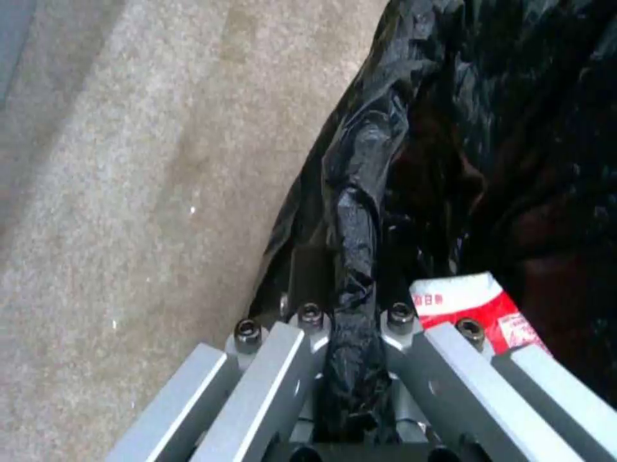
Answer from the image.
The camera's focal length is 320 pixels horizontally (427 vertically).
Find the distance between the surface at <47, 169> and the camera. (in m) 0.328
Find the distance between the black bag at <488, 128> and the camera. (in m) 0.193
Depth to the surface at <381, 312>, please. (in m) 0.094
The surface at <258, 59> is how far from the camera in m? 0.442
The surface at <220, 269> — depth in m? 0.348
